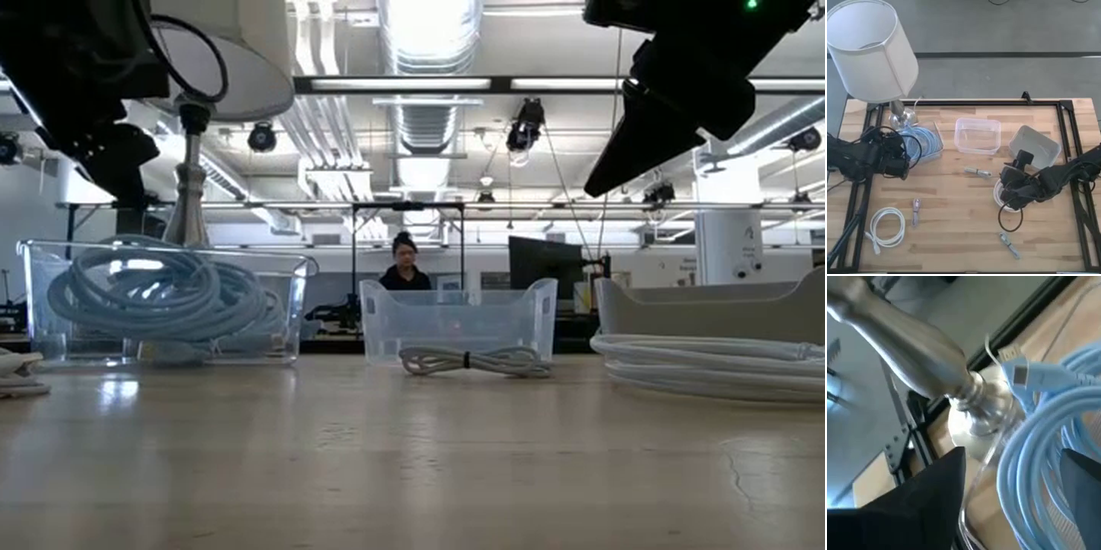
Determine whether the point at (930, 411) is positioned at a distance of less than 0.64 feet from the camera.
No
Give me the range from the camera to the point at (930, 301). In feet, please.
8.6 feet
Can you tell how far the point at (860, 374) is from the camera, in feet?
10.1 feet
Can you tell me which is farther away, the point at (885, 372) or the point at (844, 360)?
The point at (844, 360)
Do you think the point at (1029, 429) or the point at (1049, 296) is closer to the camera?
The point at (1029, 429)
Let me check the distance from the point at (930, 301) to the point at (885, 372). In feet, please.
2.9 feet
